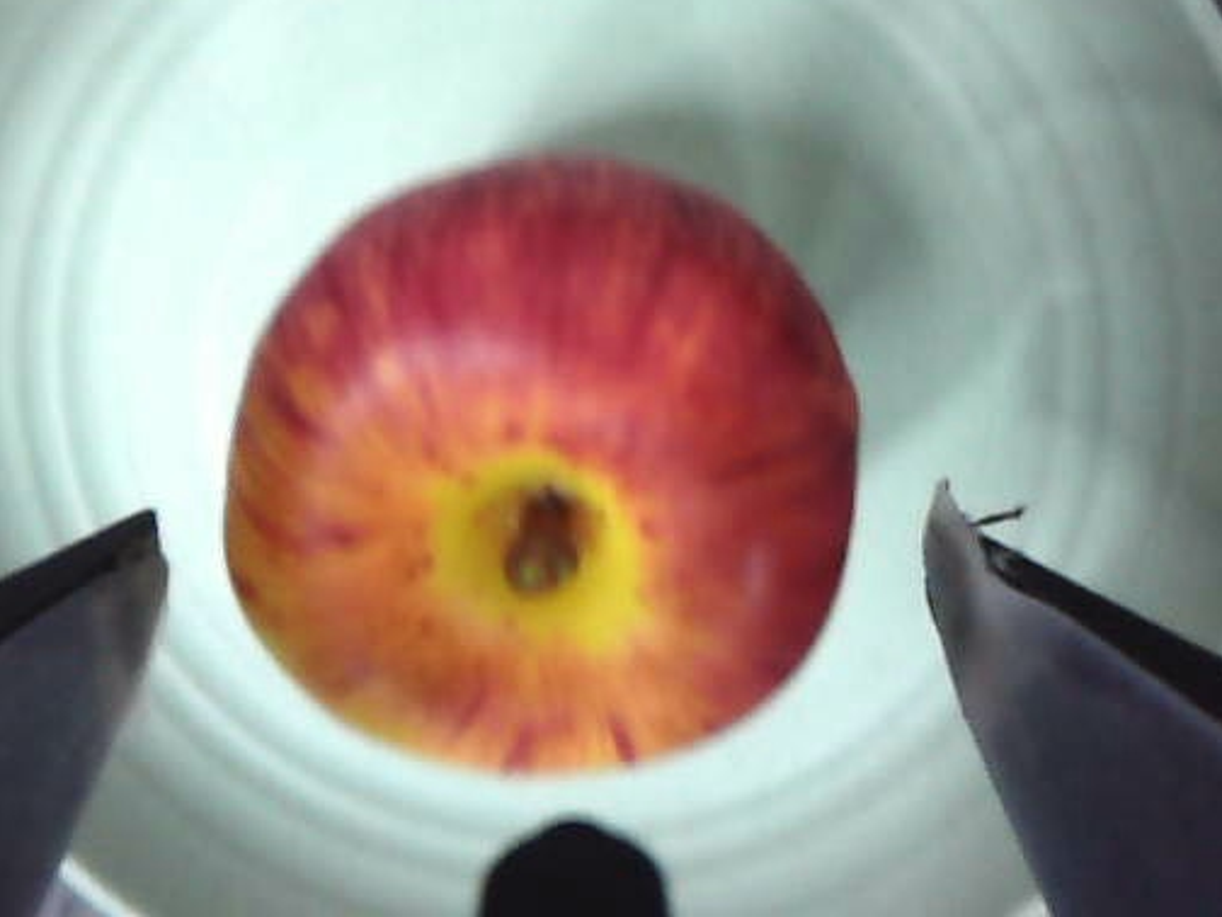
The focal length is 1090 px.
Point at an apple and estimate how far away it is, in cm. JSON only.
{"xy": [541, 493], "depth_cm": 10.8}
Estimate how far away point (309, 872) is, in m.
0.17
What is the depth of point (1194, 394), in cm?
14.6
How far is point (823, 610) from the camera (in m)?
0.11
